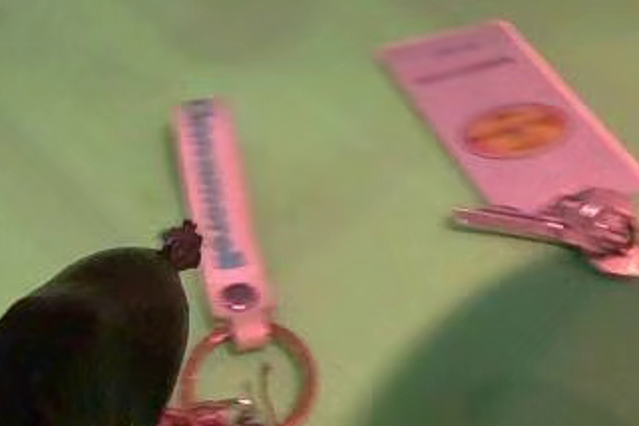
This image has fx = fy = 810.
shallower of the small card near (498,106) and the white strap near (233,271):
white strap
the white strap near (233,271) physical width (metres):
0.013
